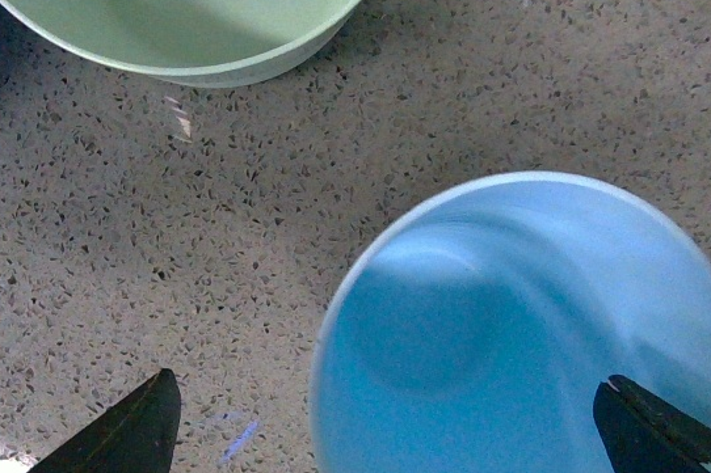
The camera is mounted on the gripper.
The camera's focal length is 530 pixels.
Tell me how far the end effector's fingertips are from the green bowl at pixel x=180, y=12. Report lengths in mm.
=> Approximately 139 mm.
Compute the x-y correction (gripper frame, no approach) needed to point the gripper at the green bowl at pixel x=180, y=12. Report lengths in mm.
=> 59 mm left, 61 mm up.
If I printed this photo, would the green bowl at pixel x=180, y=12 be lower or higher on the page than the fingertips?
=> Higher.
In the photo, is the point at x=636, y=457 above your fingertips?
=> No.
